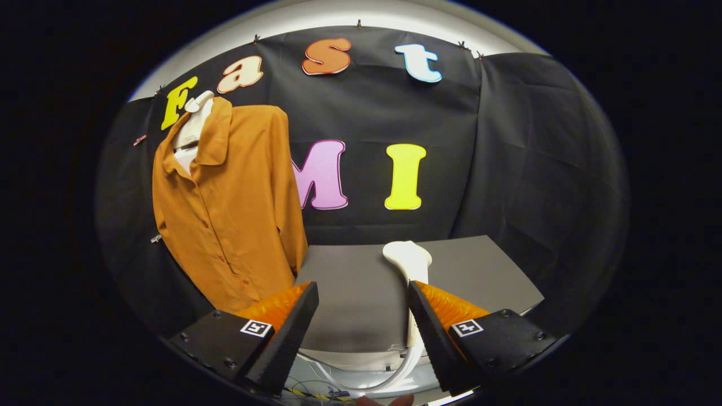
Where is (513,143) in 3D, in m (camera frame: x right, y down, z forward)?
(0.633, -0.332, 0.552)

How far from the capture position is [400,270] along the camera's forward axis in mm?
355

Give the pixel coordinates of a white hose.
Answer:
[389,378]

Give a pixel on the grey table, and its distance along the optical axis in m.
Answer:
[350,304], 0.280 m

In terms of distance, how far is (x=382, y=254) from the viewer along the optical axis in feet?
1.361

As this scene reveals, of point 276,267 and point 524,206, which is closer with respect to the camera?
point 276,267

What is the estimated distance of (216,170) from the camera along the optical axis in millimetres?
239

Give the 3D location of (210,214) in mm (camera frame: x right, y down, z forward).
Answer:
(-300, 9, 263)

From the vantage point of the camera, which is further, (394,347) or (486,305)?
(486,305)

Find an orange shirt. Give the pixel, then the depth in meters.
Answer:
[226,208], 0.267 meters

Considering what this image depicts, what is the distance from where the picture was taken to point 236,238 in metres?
0.288

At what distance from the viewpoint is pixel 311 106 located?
564mm

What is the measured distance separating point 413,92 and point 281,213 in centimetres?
72.0

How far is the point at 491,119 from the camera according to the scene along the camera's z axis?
61.5 cm

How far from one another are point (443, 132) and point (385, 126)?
0.867 ft

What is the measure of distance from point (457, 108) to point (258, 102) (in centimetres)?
84.6

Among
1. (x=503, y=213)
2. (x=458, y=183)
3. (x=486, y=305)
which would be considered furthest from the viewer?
(x=458, y=183)

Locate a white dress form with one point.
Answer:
(194, 127)

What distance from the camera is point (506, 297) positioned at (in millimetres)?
241

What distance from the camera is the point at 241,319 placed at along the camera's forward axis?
0.062 m

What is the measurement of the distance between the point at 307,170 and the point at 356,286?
54.1 cm
